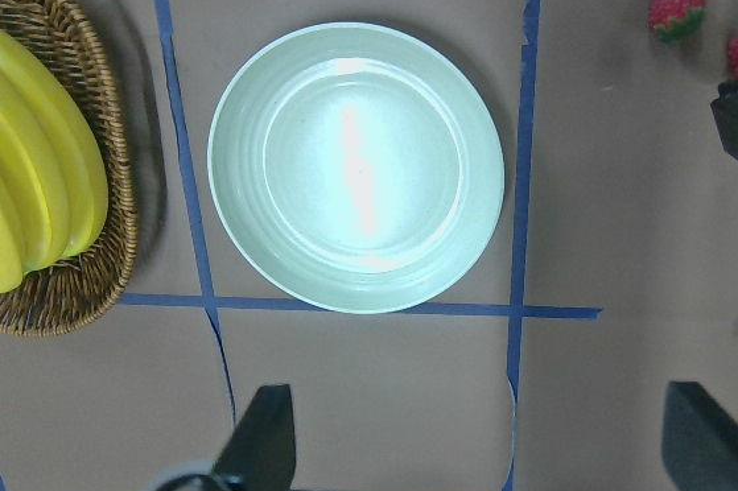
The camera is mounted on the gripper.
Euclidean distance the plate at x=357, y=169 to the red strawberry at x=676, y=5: 219 millimeters
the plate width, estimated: 194 millimeters
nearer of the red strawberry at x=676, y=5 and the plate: The red strawberry
